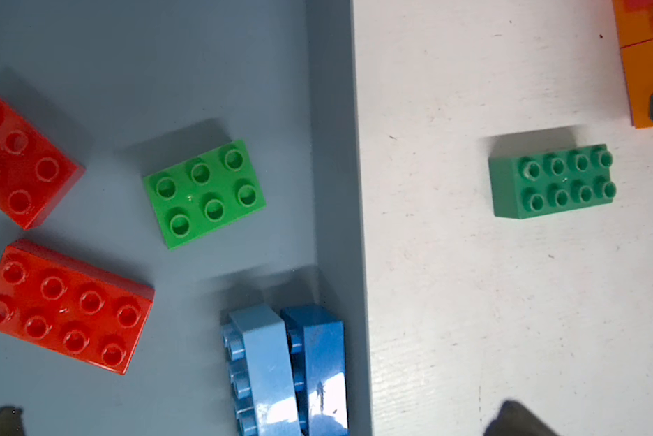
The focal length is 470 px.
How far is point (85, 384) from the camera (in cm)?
21.4
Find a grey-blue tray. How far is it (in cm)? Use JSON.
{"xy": [154, 23], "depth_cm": 22.8}
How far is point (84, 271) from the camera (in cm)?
20.0
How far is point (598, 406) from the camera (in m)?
0.28
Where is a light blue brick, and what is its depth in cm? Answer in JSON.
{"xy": [252, 332], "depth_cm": 20.0}
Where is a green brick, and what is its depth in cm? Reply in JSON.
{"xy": [206, 192], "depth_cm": 20.9}
